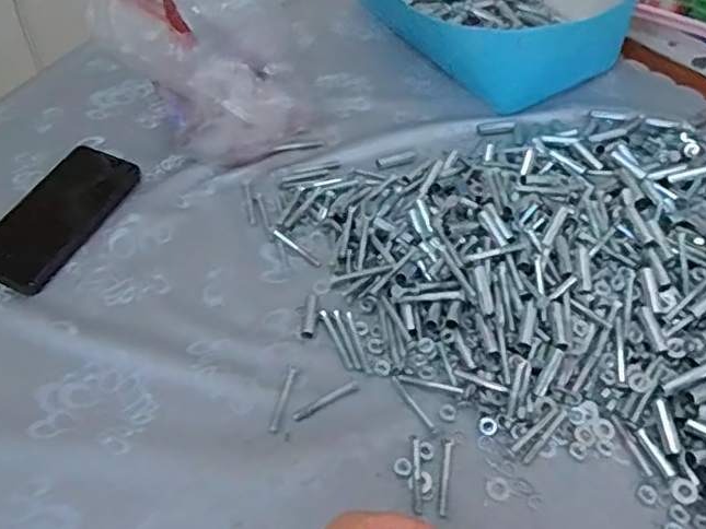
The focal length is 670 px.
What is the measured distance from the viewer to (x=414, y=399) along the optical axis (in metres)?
0.516

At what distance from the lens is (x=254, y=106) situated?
617mm

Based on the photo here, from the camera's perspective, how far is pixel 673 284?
558 mm

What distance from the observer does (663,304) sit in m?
0.547

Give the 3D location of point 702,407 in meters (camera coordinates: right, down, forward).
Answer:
(0.258, 0.106, 0.505)

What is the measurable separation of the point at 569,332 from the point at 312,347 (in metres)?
0.205

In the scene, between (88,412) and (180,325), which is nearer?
(88,412)

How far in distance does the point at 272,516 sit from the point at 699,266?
1.317 ft

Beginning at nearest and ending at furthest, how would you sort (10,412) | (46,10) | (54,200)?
(10,412)
(54,200)
(46,10)

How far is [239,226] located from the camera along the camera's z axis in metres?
0.614

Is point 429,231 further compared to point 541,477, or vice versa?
point 429,231

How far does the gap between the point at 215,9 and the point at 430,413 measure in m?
0.397

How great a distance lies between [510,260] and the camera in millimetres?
568

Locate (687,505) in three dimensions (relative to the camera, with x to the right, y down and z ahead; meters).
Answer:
(0.233, 0.168, 0.476)

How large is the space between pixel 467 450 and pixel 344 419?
0.094m

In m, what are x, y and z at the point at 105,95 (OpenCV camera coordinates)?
(-0.270, -0.185, 0.718)

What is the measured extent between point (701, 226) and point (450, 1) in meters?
0.405

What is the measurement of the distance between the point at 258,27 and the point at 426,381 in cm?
36.9

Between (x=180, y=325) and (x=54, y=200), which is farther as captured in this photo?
(x=54, y=200)

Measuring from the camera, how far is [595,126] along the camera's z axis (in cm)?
72.8

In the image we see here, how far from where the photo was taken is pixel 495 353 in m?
0.532

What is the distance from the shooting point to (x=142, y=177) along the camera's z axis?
0.635m

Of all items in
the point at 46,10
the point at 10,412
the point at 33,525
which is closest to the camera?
the point at 33,525
